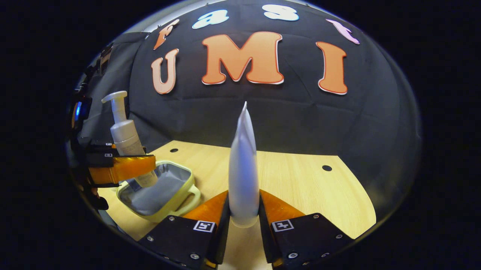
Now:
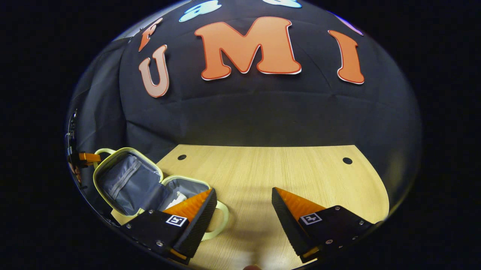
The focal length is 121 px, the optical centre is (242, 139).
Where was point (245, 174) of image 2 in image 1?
[225, 169]
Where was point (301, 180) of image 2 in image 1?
[275, 179]
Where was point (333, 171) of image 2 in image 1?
[311, 176]
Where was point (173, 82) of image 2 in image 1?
[178, 82]
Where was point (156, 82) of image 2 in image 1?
[164, 81]
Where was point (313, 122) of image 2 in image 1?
[294, 129]
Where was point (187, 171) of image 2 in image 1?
[175, 162]
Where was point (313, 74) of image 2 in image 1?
[294, 84]
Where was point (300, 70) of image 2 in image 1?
[282, 81]
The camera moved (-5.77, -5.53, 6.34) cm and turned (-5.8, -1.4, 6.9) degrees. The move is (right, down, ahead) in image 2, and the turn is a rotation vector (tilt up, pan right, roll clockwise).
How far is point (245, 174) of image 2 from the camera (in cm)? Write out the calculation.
In image 1: (225, 169)
Lens distortion: too large to triangulate
Depth by eye ≈ 45.6 cm
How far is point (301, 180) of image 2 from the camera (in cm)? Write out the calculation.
In image 1: (275, 179)
Lens distortion: too large to triangulate
Depth by eye ≈ 38.0 cm
